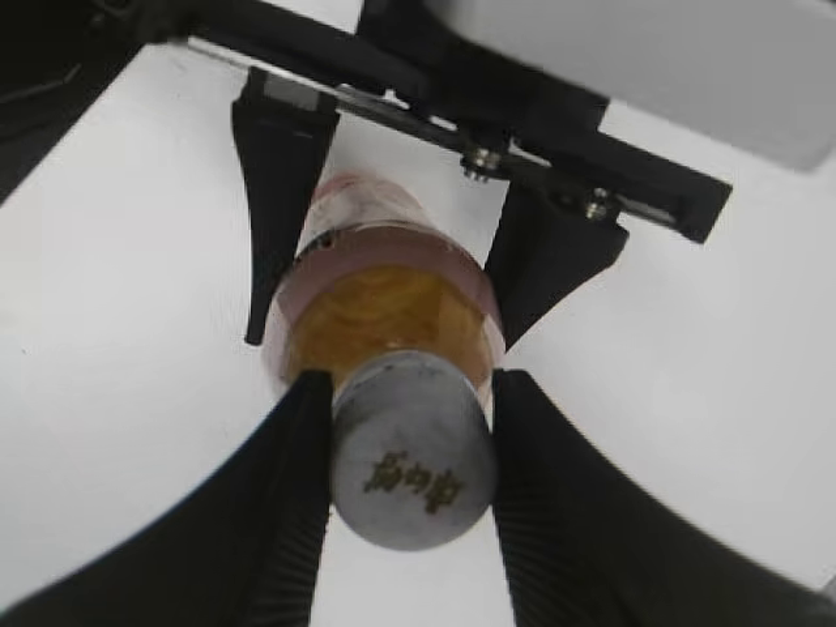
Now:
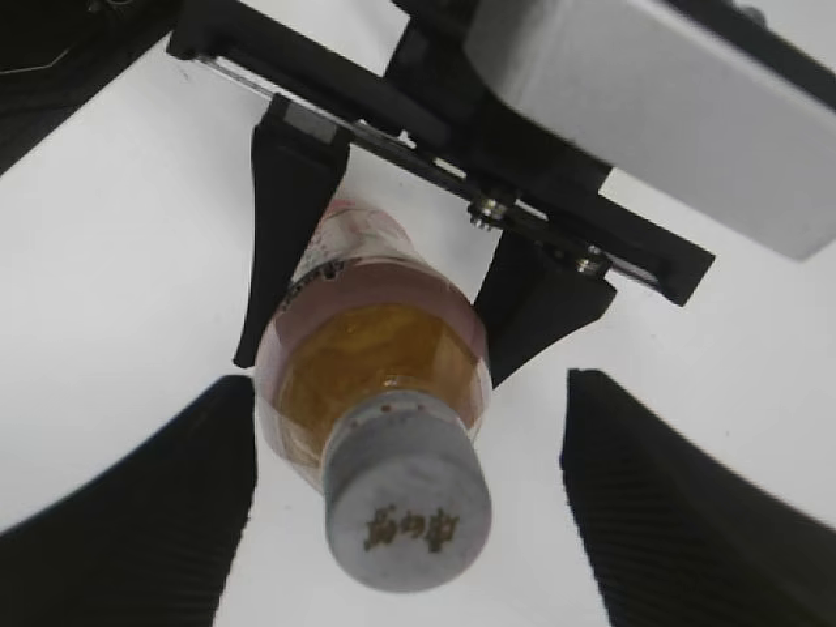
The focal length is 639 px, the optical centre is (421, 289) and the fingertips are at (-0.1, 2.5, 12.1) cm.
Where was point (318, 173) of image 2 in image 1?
[305, 142]
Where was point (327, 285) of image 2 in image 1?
[324, 253]
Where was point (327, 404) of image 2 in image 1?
[331, 368]
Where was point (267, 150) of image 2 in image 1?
[249, 126]
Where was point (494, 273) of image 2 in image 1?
[502, 230]
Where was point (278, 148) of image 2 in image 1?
[260, 122]
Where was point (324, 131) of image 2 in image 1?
[307, 99]
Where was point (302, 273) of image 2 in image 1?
[303, 247]
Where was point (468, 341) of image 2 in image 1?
[472, 297]
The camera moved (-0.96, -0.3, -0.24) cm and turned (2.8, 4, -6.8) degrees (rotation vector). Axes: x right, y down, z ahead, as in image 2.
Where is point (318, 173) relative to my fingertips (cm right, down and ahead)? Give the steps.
Match in image 1: (305, 142)
Lens distortion: small
Corrected for the turn = (305, 142) rotated by (-2.8, -4, 6.8) degrees = (276, 157)
Shift in x = 276 - 318 = -42 px
Pixels from centre = 276 - 421 = -145 px
Depth = (focal length * move right - pixels from centre * move ahead) / shift = (639 * (-0.96) - (-145) * (-0.24)) / (-42) = (-613.44 - 34.8) / (-42) = -648.24 / (-42) = 15.4 cm
Right of the camera = (x - centre x) * depth / focal length = (318 - 421) * 15.4 / 639 = -2.5 cm
Down from the camera = (y - centre y) * depth / focal length = (173 - 289) * 15.4 / 639 = -2.8 cm
Offset = (right, down, depth) - fingertips = (-2.5, -2.8, 15.4) - (-0.1, 2.5, 12.1) = (-2.4, -5.3, 3.3) cm
Between the fingers? no
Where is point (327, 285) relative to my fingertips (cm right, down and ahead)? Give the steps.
Match in image 1: (324, 253)
Lens distortion: small
Corrected for the turn = (324, 253) rotated by (-2.8, -4, 6.8) degrees = (281, 270)
Shift in x = 281 - 327 = -46 px
Pixels from centre = 281 - 421 = -140 px
Depth = (focal length * move right - pixels from centre * move ahead) / shift = (639 * (-0.96) - (-140) * (-0.24)) / (-46) = (-613.44 - 33.6) / (-46) = -647.04 / (-46) = 14.1 cm
Right of the camera = (x - centre x) * depth / focal length = (327 - 421) * 14.1 / 639 = -2.1 cm
Down from the camera = (y - centre y) * depth / focal length = (285 - 289) * 14.1 / 639 = -0.1 cm
Offset = (right, down, depth) - fingertips = (-2.1, -0.1, 14.1) - (-0.1, 2.5, 12.1) = (-2.0, -2.6, 2.0) cm
Between the fingers? no
